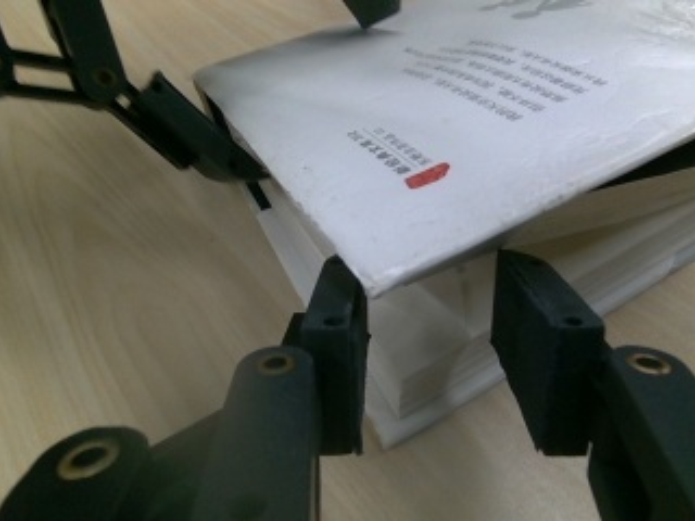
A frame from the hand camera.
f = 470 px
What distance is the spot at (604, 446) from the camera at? About 0.066 meters
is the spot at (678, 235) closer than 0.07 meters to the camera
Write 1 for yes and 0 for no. 0
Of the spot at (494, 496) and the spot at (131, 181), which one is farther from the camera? The spot at (131, 181)
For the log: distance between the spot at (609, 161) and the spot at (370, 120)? About 0.052 meters
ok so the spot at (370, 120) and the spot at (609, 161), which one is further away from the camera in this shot The spot at (370, 120)
